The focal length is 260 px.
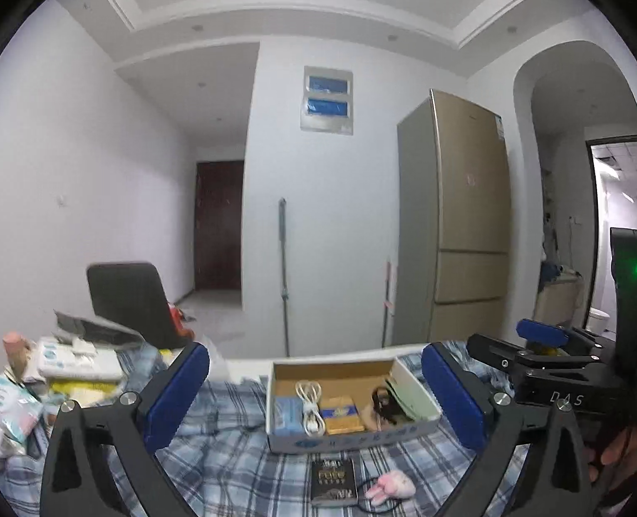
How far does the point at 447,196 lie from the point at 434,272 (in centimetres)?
36.2

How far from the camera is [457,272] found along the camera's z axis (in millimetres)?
1088

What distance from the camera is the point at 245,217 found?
141.5cm

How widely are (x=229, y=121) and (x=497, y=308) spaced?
3.478 m

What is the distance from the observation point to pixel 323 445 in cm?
25.7

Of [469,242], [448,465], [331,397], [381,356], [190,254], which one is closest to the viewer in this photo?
[448,465]

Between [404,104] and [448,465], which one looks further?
[404,104]

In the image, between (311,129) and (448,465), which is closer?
(448,465)

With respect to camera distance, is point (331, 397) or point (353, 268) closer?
point (331, 397)

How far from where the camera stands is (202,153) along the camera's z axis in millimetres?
3713

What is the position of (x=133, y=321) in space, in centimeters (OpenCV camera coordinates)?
(-70.3, 23.1, 76.5)

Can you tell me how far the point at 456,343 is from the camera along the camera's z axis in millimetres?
576

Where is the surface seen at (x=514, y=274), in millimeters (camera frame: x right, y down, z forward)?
(1277, 91, 1306)

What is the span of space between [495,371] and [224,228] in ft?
13.238

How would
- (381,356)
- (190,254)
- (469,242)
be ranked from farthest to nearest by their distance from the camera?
(190,254), (469,242), (381,356)

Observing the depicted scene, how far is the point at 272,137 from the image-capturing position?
139.2 cm

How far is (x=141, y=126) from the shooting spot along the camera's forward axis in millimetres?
1868

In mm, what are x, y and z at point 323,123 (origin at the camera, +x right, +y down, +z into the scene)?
(35, -835, 1420)

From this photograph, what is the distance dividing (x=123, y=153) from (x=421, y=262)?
2535 millimetres

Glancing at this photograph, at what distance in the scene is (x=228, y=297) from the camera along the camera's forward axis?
12.199ft

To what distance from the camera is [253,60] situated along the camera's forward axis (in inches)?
62.15

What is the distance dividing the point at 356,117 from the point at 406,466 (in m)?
1.684

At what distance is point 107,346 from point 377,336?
4.958ft
